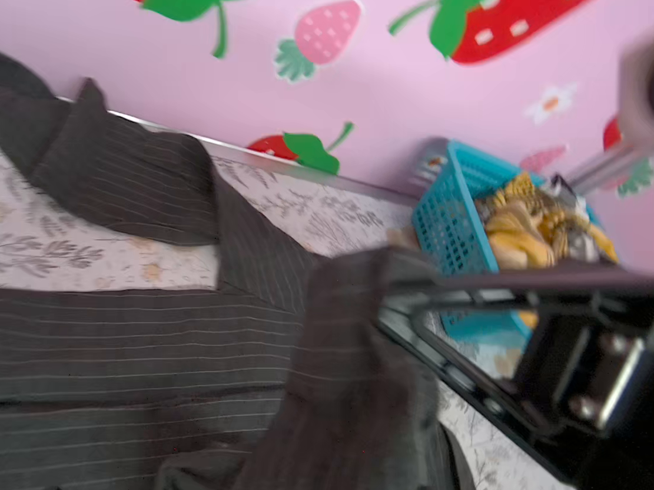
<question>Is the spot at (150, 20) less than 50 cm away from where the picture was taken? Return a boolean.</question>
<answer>True</answer>
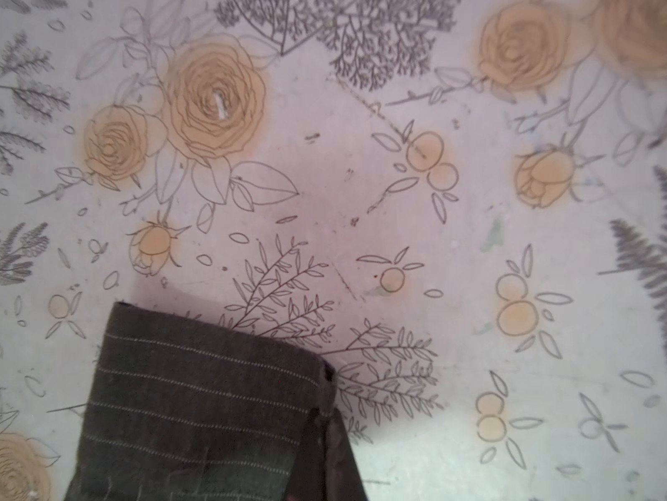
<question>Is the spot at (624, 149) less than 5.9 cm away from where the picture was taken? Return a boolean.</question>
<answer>False</answer>
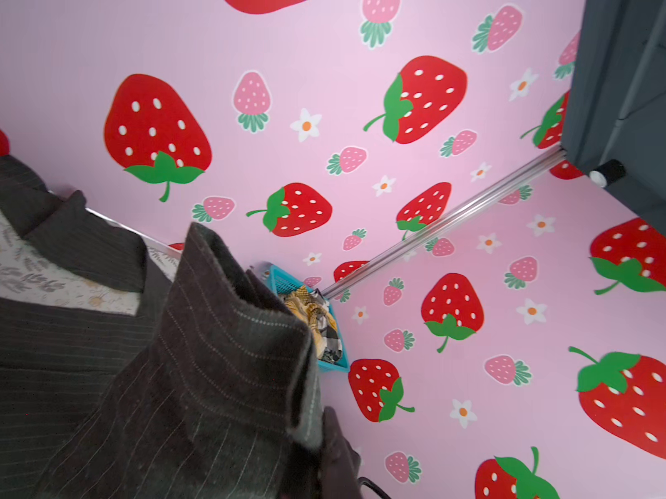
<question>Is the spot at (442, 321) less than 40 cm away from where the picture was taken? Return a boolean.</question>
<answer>False</answer>
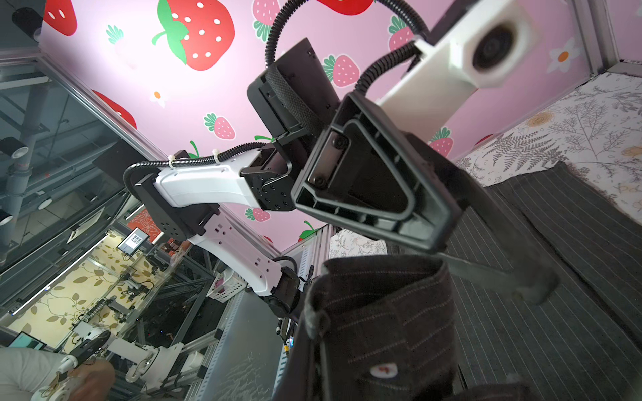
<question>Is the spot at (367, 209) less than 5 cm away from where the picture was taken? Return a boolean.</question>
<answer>False</answer>
